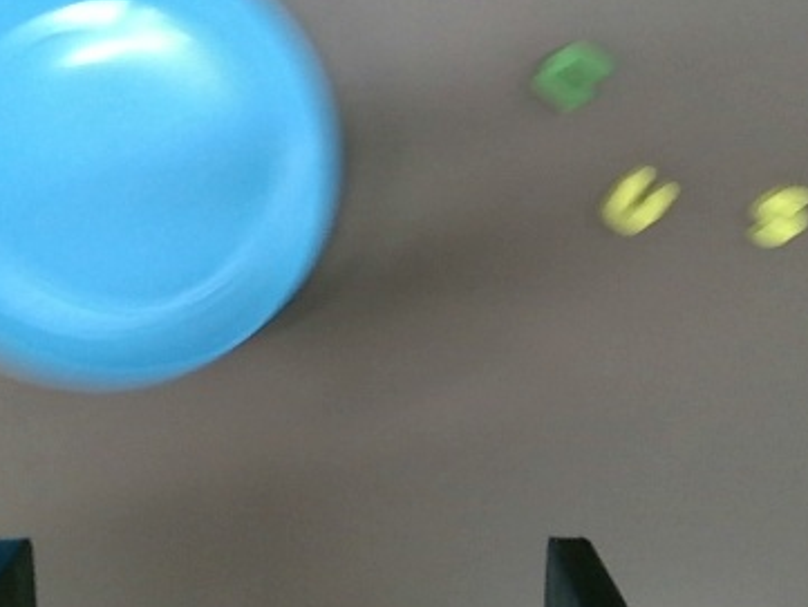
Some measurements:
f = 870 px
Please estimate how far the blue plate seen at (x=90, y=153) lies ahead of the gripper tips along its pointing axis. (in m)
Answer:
0.228 m
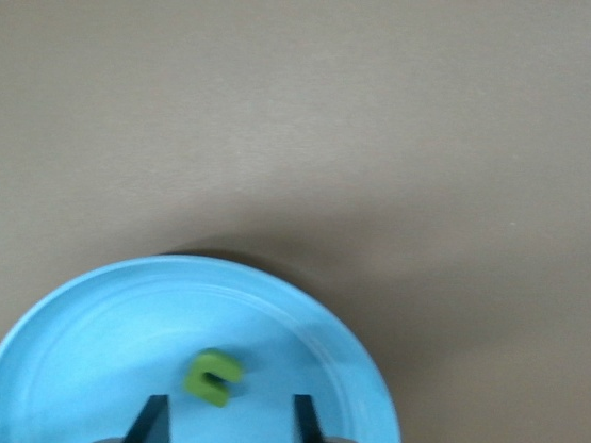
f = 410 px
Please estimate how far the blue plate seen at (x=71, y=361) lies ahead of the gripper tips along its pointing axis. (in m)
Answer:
0.035 m
